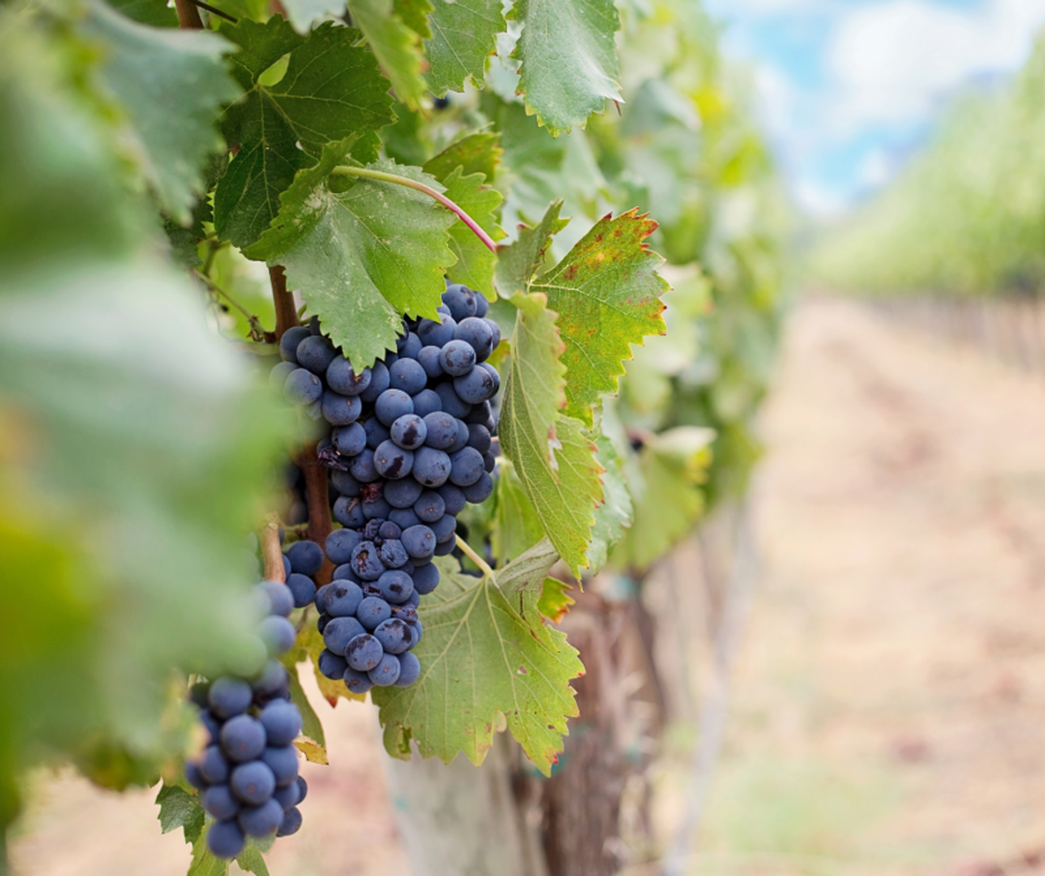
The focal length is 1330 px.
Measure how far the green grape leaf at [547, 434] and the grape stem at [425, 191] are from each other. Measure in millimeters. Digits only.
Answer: 108
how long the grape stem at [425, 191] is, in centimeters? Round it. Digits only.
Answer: 7
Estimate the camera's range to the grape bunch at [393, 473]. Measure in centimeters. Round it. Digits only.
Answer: 50
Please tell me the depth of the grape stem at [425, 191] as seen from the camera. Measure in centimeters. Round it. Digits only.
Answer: 52
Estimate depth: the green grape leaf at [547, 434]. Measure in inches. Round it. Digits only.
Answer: 20
